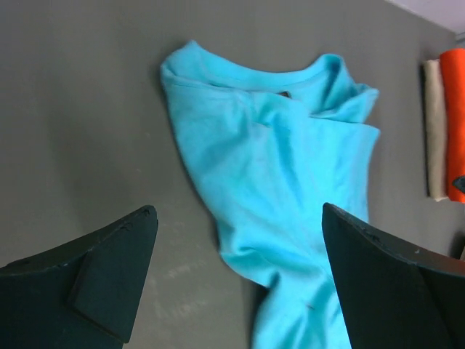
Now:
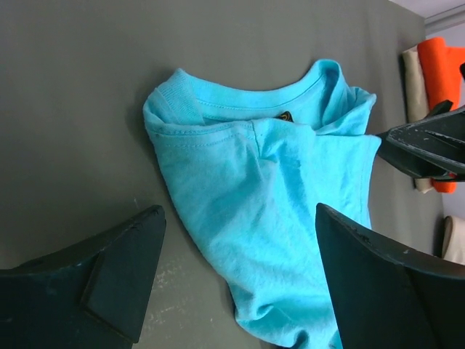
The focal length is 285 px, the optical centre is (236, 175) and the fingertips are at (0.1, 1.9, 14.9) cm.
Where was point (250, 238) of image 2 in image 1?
[237, 184]
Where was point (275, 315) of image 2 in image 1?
[254, 256]
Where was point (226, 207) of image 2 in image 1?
[219, 154]
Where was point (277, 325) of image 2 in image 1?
[254, 263]
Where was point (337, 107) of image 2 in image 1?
[339, 97]
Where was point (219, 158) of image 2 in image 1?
[216, 111]
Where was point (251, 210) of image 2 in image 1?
[240, 161]
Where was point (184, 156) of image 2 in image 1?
[188, 104]
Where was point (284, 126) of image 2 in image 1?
[279, 99]
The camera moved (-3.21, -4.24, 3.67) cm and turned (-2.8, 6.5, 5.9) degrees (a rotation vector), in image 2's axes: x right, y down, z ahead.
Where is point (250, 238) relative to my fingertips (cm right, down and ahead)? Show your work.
In image 1: (237, 184)
Lens distortion: small
Without the rotation = (237, 184) rotated by (2.8, -6.5, -5.9) degrees = (205, 172)
Disparity in y = 172 − 238 = -66 px
Pixels from centre = 172 − 175 = -3 px
Depth = (focal length × move down − pixels from centre × move ahead) / disparity = (285 × (-4.24) − (-3) × 3.67) / (-66) = (-1208.4 − (-11.01)) / (-66) = -1197.39 / (-66) = 18.1 cm
Right of the camera = (x − centre x) × depth / focal length = (250 − 236) × 18.1 / 285 = 0.9 cm
Down from the camera = (y − centre y) × depth / focal length = (238 − 175) × 18.1 / 285 = 4.0 cm
From the fingertips = (right, down, depth) − fingertips = (0.9, 4.0, 18.1) − (0.1, 1.9, 14.9) = (0.8, 2.1, 3.2) cm
Is that point where the fingertips would close? no
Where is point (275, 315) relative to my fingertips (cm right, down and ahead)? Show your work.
In image 1: (254, 256)
Lens distortion: small
Without the rotation = (254, 256) rotated by (2.8, -6.5, -5.9) degrees = (229, 240)
Disparity in y = 240 − 315 = -75 px
Pixels from centre = 240 − 175 = 65 px
Depth = (focal length × move down − pixels from centre × move ahead) / disparity = (285 × (-4.24) − 65 × 3.67) / (-75) = (-1208.4 − 238.55) / (-75) = -1446.95 / (-75) = 19.3 cm
Right of the camera = (x − centre x) × depth / focal length = (275 − 236) × 19.3 / 285 = 2.6 cm
Down from the camera = (y − centre y) × depth / focal length = (315 − 175) × 19.3 / 285 = 9.5 cm
From the fingertips = (right, down, depth) − fingertips = (2.6, 9.5, 19.3) − (0.1, 1.9, 14.9) = (2.5, 7.6, 4.4) cm
Is that point where the fingertips would close? no
